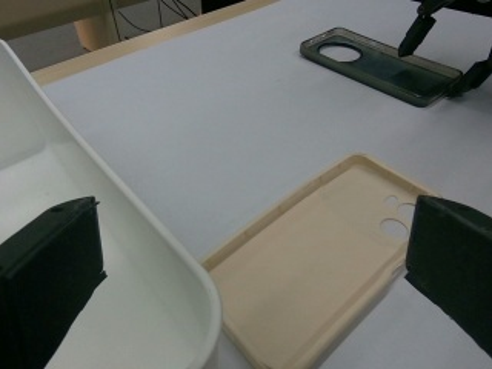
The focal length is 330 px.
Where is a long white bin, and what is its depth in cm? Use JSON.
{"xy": [0, 162], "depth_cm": 28.5}
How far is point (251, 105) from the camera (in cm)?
34.1
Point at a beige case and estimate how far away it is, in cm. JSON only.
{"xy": [303, 271], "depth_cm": 20.5}
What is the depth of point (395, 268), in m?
0.203
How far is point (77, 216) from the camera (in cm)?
8.1
